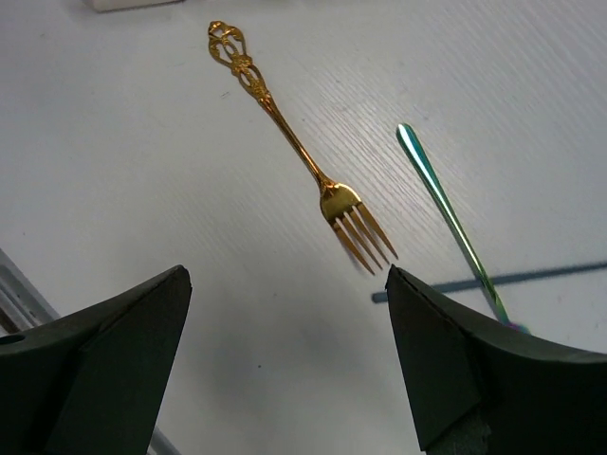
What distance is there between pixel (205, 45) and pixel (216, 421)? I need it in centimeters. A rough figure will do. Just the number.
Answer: 27
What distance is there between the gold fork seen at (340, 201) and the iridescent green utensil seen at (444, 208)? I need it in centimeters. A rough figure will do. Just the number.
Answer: 7
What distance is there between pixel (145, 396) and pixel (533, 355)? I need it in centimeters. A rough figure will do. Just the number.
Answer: 10
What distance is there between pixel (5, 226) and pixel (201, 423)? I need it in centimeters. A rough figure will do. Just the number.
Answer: 21
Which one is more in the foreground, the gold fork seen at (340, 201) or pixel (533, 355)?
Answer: pixel (533, 355)
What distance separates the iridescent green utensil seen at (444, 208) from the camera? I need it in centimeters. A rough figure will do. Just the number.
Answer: 25
